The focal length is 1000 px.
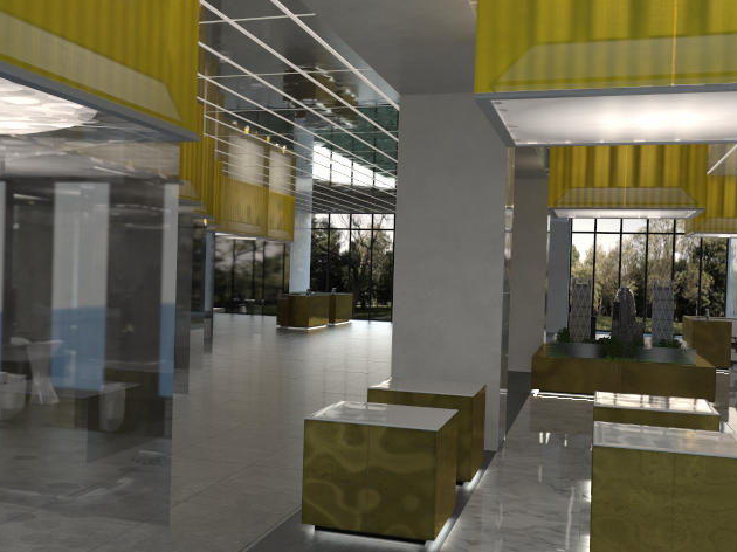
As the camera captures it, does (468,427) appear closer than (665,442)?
No

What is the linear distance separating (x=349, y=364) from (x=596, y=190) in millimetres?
8948

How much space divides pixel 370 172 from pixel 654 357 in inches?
502

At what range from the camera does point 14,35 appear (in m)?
6.51

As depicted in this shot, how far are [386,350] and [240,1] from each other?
2330 centimetres

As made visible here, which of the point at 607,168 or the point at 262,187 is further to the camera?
the point at 262,187

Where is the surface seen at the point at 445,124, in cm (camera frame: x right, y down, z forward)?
(111, -230, 1575)

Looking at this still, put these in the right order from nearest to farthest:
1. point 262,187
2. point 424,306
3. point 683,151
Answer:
point 424,306 → point 683,151 → point 262,187

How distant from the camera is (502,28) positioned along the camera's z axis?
352 inches

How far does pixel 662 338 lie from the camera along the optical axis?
25409 millimetres

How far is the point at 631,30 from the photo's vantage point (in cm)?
875

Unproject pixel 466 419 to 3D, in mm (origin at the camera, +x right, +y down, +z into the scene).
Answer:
(1130, 1740, 12588)

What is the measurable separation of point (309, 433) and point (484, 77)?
3.72 meters

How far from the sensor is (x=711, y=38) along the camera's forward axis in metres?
8.63

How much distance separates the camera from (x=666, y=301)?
25.6 m

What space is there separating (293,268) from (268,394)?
32.7 meters

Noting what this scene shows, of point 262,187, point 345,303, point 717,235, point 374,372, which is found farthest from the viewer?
point 345,303

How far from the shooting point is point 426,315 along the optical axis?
1579cm

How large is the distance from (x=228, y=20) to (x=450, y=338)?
5849 millimetres

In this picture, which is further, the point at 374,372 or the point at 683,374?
the point at 374,372

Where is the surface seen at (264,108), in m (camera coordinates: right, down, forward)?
(-2.12, -3.46, 20.62)

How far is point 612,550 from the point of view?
9335 mm

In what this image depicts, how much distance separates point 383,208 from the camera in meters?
51.9
